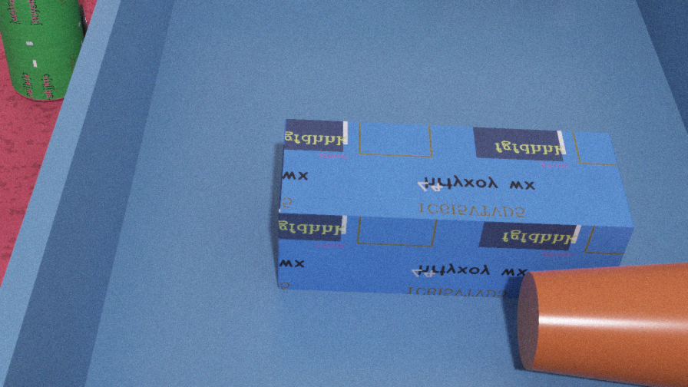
> How far is the spot at pixel [634, 125] from me, looking through this camera? Reply in plain English.
Its depth is about 698 mm.
> Estimate depth: the box at pixel [444, 207]. Reply in plain English.
I'd say 532 mm.
> What's the distance to the spot at pixel [579, 104] from the camera position? Reply in plain English.
It's 712 mm away.
